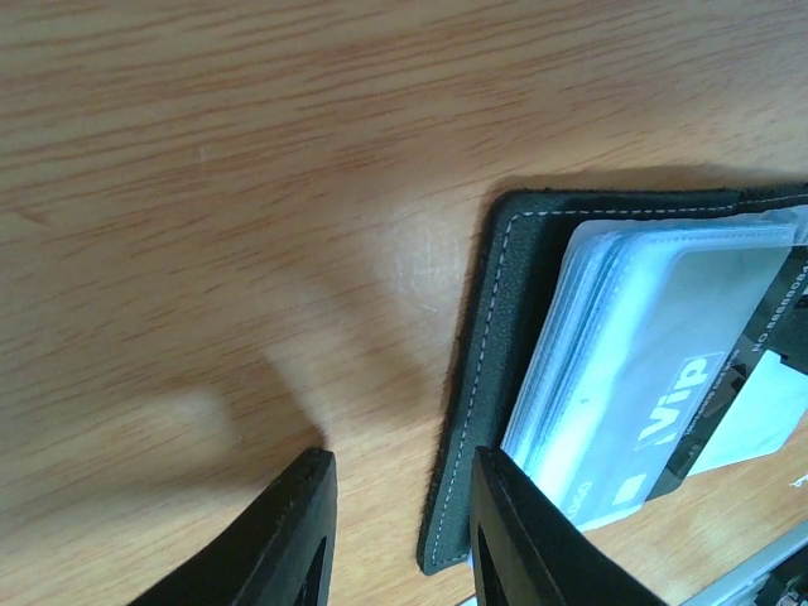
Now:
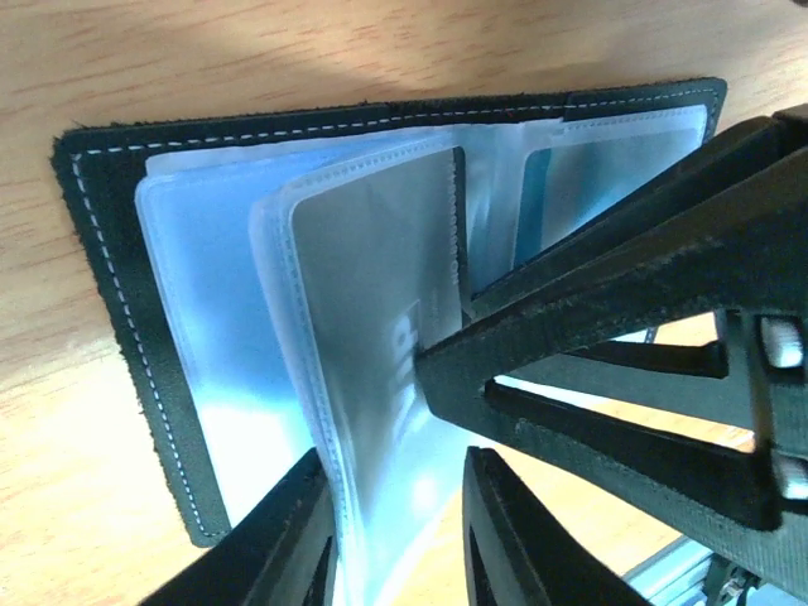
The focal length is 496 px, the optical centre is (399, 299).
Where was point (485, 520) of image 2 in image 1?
on the gripper
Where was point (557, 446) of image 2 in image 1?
moved
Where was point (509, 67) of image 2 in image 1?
[777, 152]
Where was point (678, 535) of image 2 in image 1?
[755, 552]
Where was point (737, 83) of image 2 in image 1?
out of view
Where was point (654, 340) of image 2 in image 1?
hidden
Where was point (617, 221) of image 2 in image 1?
out of view
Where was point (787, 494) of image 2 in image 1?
out of view
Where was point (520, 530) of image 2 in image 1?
on the gripper
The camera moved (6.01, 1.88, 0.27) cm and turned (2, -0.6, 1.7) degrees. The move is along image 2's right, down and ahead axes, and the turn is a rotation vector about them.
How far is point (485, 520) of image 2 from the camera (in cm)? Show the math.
In image 1: it moves with the camera, so can't triangulate
Depth ≈ 6.7 cm
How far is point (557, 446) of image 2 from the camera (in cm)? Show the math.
In image 1: it moved, so can't triangulate
Depth ≈ 9.2 cm
